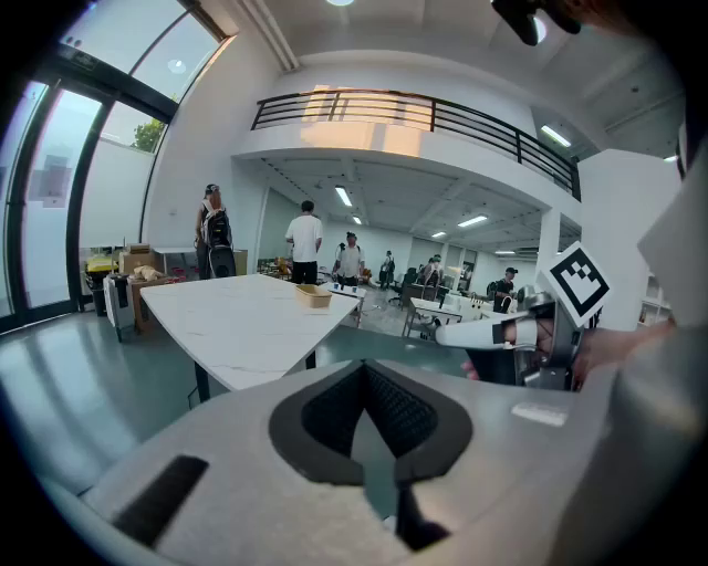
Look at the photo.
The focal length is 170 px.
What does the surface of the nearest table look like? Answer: It's white with thin, marble-like veins.
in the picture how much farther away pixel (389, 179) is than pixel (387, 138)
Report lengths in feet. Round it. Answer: 4
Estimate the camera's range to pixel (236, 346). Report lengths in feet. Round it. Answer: 1
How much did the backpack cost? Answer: Can't tell from a photo.
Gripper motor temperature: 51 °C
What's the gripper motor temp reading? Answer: 51 °C
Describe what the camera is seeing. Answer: A fisheye view past a dark gripper into a bright, high-ceilinged workspace with a white table, several people standing around and a railed balcony above.
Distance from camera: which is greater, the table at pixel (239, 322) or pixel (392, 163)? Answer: pixel (392, 163)
